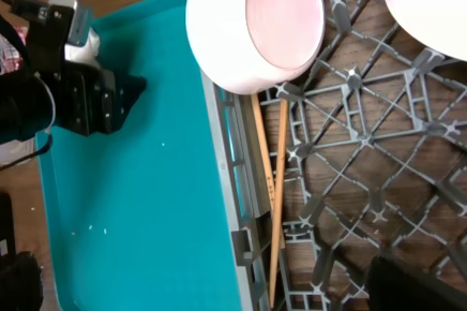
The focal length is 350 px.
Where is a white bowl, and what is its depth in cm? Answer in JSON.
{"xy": [254, 2], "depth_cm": 24.1}
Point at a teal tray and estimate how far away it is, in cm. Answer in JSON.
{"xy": [141, 256], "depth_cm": 44.5}
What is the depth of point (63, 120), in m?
0.351
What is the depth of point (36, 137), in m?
0.503
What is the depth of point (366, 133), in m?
0.320
